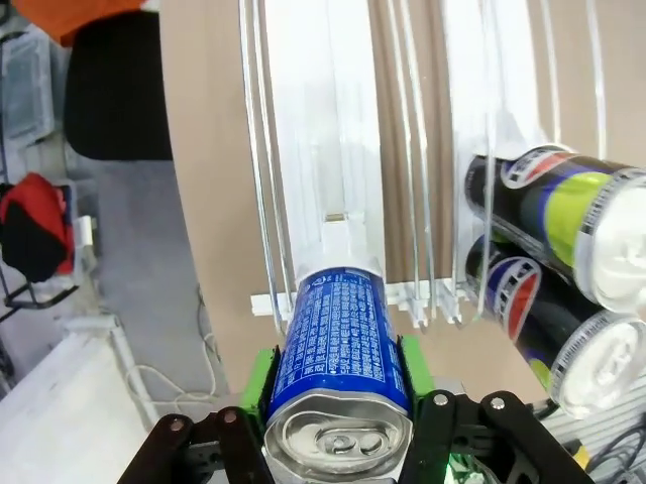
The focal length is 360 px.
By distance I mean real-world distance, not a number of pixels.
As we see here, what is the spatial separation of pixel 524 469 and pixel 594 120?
0.872ft

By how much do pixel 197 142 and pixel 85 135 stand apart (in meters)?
0.688

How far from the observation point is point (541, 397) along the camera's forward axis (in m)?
0.312

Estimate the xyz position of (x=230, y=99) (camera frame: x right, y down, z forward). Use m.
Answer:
(-0.066, -0.106, 0.218)

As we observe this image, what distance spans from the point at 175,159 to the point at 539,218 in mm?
226

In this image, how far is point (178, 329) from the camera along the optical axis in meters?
1.315

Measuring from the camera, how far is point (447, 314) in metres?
0.266

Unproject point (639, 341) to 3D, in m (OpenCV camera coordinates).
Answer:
(0.137, 0.036, 0.117)

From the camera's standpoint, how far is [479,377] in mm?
298

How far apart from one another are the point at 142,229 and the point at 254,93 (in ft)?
3.771

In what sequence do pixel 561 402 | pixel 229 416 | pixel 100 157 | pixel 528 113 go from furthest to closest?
pixel 100 157 > pixel 528 113 > pixel 561 402 > pixel 229 416

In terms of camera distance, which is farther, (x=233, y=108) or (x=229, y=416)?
(x=233, y=108)

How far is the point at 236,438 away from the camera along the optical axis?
9.2cm

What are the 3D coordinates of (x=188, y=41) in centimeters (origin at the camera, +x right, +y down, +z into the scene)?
(-9.6, -14.8, 20.3)

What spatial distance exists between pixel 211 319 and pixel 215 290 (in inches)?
1.02

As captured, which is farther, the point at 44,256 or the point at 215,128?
the point at 44,256

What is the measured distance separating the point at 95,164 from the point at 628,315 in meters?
1.435

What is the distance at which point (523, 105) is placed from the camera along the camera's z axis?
214 millimetres

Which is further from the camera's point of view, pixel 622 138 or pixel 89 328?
pixel 89 328

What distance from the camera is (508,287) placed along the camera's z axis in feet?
0.600

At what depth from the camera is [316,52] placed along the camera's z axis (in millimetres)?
206

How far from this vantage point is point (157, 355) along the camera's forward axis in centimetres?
135.8

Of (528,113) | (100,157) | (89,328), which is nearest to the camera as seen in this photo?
(528,113)
